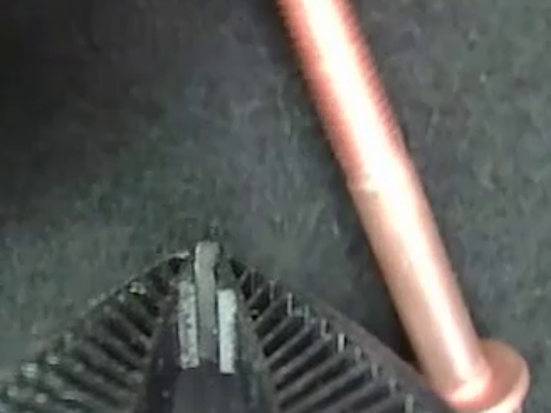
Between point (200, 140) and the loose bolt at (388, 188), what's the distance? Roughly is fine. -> roughly 4 centimetres
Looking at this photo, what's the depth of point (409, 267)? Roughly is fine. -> roughly 14 centimetres
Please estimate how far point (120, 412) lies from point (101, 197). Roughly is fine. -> roughly 7 centimetres
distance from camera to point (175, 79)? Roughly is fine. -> roughly 15 centimetres
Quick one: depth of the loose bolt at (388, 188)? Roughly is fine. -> roughly 14 centimetres
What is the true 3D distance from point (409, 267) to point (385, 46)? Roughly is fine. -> roughly 4 centimetres
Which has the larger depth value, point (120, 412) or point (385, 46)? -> point (385, 46)
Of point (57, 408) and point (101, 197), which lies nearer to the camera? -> point (57, 408)
